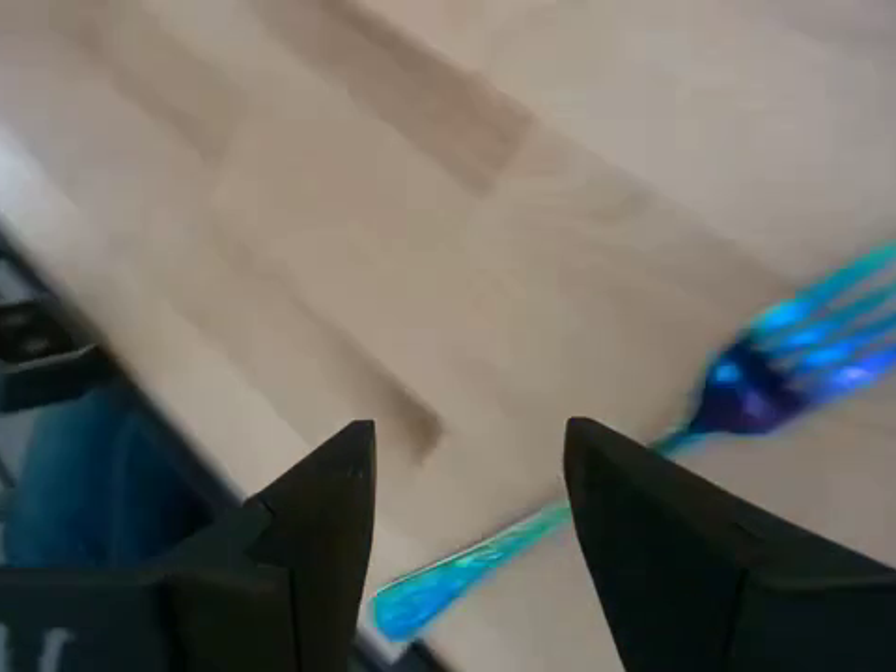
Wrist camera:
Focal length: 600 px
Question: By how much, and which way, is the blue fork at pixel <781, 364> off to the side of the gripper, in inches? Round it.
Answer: 3 to the right

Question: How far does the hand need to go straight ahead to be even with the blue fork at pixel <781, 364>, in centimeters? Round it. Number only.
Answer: 4

